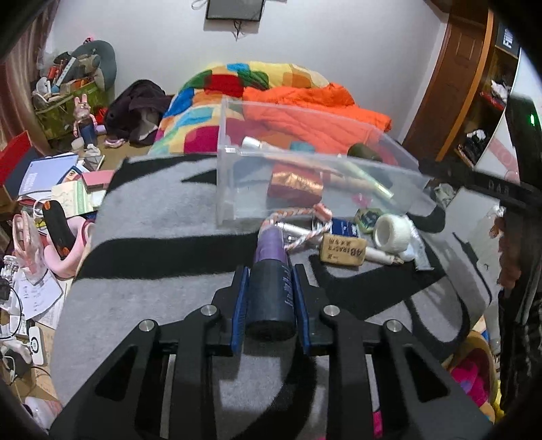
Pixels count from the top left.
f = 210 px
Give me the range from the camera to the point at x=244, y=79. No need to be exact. approximately 72 cm
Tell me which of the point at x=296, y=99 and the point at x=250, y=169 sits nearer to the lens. the point at x=250, y=169
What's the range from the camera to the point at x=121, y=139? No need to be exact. approximately 71 cm
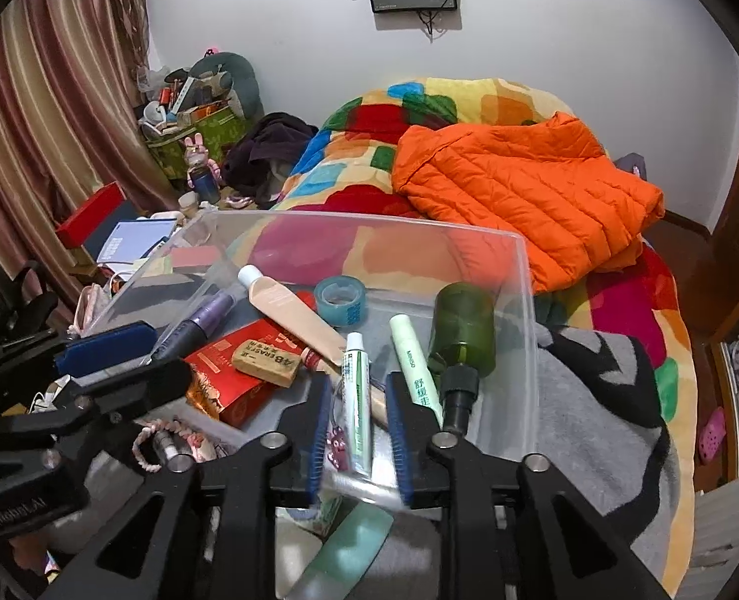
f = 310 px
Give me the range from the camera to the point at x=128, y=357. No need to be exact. approximately 12 cm
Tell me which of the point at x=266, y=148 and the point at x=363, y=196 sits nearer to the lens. the point at x=363, y=196
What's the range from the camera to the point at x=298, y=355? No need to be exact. approximately 19 cm
